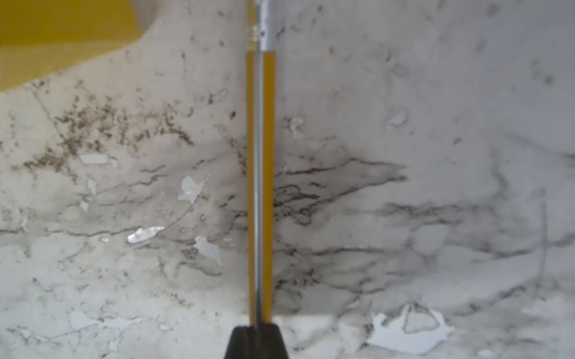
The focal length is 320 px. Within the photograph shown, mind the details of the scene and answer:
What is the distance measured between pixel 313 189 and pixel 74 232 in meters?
0.08

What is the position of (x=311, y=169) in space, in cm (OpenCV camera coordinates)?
(0.6, -0.3, 9.0)

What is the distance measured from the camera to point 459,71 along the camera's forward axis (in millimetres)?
83

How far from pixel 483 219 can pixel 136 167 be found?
10.0 cm

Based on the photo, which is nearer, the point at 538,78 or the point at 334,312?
the point at 538,78

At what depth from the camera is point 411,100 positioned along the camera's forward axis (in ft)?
0.28

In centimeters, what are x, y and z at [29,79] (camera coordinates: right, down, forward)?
(-6.7, -2.4, 7.4)

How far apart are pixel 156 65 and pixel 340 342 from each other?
10.0 cm

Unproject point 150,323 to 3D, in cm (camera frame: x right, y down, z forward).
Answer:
(-4.9, 4.7, 10.9)

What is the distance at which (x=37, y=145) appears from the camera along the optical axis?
8.5 centimetres

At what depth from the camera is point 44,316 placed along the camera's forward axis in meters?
0.11

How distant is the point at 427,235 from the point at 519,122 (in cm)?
3.5

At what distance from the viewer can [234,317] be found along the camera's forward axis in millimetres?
109

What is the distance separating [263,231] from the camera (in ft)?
0.30

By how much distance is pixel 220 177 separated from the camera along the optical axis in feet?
0.29

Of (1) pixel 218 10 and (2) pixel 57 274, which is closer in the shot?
(1) pixel 218 10

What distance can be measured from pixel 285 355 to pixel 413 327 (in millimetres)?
49

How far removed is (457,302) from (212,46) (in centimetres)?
10.2

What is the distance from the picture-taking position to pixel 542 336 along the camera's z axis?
11.3 centimetres

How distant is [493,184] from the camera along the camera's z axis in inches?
3.69
